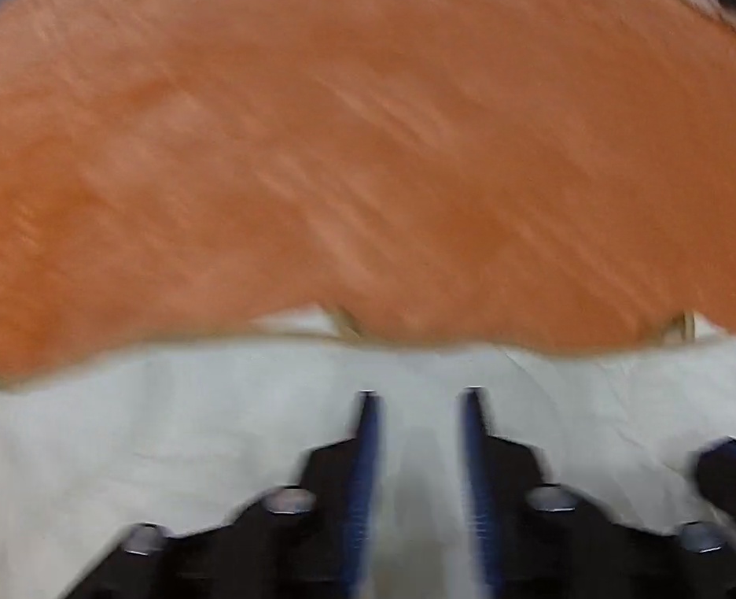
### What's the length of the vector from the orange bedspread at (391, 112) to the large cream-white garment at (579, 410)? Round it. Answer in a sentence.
Taking depth into account, the orange bedspread at (391, 112) and the large cream-white garment at (579, 410) are 10 inches apart.

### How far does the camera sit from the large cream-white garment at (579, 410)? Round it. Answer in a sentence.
From the lens, the large cream-white garment at (579, 410) is about 7 inches away.

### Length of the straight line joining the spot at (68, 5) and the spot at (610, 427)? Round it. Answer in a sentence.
The spot at (68, 5) and the spot at (610, 427) are 27 inches apart.

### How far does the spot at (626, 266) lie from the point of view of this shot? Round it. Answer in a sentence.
Relative to the camera, the spot at (626, 266) sits at a depth of 11 inches.

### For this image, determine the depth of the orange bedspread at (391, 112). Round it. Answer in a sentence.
Looking through the camera, the orange bedspread at (391, 112) is about 13 inches away.

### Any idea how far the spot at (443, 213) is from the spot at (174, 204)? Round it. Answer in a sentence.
The spot at (174, 204) lies at a distance from the spot at (443, 213) of about 6 inches.

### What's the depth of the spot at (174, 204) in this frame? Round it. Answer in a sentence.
The spot at (174, 204) is at a depth of 11 inches.

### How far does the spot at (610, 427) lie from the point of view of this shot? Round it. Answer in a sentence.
From the viewpoint of this photo, the spot at (610, 427) is 6 inches away.

